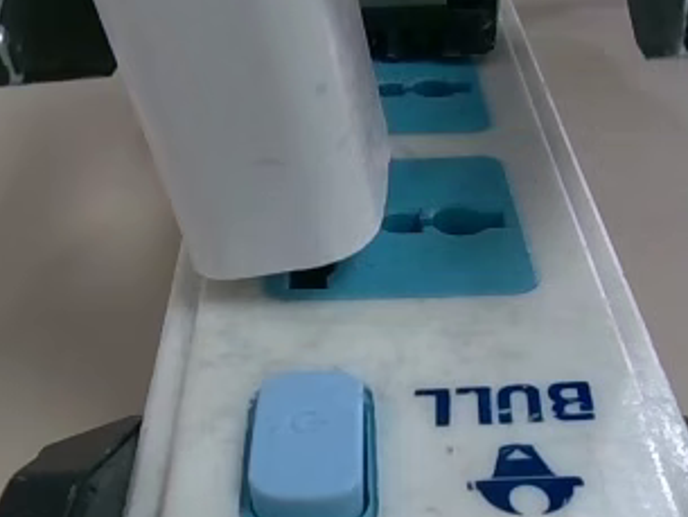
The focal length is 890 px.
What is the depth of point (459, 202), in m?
0.119
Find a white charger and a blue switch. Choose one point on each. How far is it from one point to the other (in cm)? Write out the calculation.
White charger: at (235, 55), depth ~ 8.2 cm
Blue switch: at (307, 448), depth ~ 8.5 cm
Difference in the image plane ~ 3.7 cm
Depth difference = 8.5 - 8.2 = 0.3 cm
Total distance = sqrt(difference in the image plane**2 + depth difference**2) = sqrt(3.7**2 + 0.3**2) = 3.7 cm
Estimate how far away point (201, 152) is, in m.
0.090
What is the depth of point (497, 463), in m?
0.087
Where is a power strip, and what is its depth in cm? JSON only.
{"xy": [440, 515], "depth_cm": 8.3}
